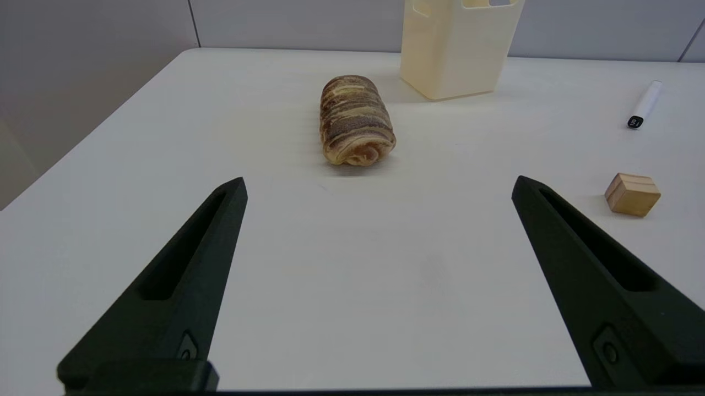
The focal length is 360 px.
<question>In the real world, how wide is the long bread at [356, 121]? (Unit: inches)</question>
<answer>Looks like 2.7 inches.</answer>
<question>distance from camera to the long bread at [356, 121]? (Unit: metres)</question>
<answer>Its depth is about 0.322 metres.</answer>
